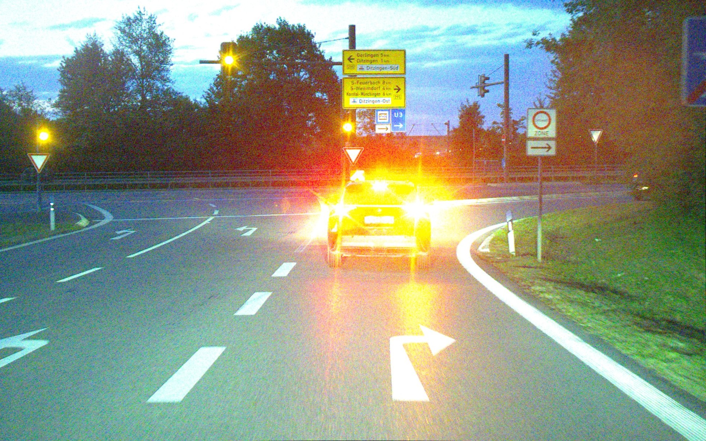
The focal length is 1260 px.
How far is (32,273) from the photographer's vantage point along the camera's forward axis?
23682 mm

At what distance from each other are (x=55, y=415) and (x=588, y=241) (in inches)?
980

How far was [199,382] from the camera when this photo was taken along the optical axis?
1026 centimetres

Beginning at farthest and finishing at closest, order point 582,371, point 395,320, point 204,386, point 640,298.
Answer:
point 640,298
point 395,320
point 582,371
point 204,386

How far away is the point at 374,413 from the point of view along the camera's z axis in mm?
8871

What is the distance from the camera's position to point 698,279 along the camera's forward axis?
67.4 ft

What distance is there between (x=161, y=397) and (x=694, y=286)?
41.0 feet

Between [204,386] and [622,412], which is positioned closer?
[622,412]

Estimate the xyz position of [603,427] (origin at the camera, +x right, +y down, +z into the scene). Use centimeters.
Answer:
(170, 141, 844)

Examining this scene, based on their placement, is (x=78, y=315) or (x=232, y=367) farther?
(x=78, y=315)

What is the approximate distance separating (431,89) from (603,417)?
41.6 m

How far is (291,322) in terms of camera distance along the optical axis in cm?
1453

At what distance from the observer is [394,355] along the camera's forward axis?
1179cm

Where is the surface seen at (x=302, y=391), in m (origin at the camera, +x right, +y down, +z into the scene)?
(-0.37, 1.34, 9.72)

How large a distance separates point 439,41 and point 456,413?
4160 centimetres

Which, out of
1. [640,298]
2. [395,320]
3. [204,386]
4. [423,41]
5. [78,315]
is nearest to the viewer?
[204,386]

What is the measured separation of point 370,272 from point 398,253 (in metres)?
0.78

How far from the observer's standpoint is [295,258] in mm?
25543

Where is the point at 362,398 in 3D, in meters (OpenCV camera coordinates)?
(0.09, 1.37, 9.48)

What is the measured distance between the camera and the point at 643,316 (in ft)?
55.2

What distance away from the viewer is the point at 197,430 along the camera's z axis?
8.22 meters

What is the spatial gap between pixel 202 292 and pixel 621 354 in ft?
26.1

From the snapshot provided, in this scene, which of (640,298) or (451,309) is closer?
(451,309)
